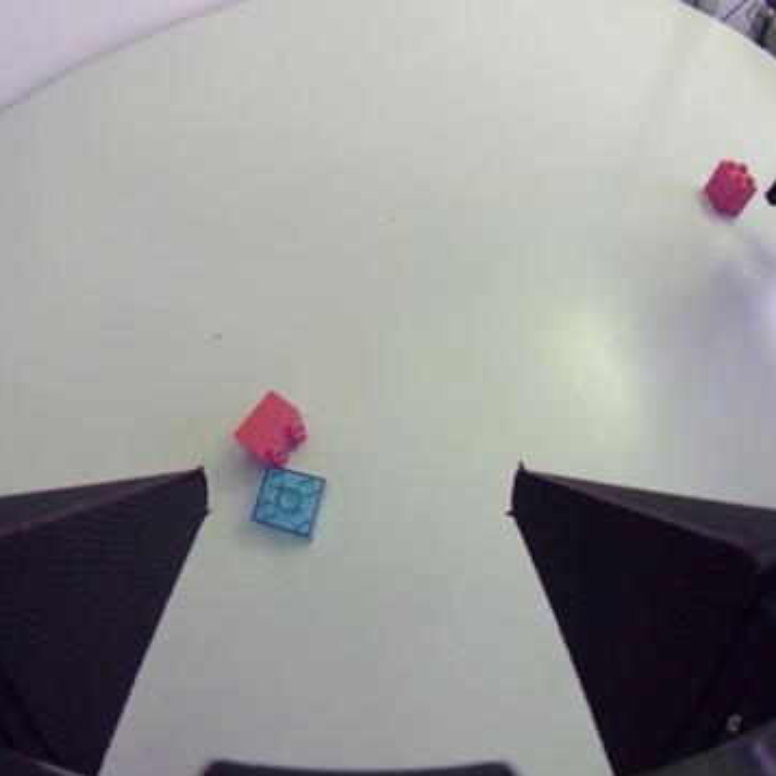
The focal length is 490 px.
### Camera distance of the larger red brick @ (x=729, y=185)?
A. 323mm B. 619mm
A

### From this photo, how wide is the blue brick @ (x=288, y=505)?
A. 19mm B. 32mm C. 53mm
B

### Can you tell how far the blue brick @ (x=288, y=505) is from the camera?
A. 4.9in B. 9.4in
B

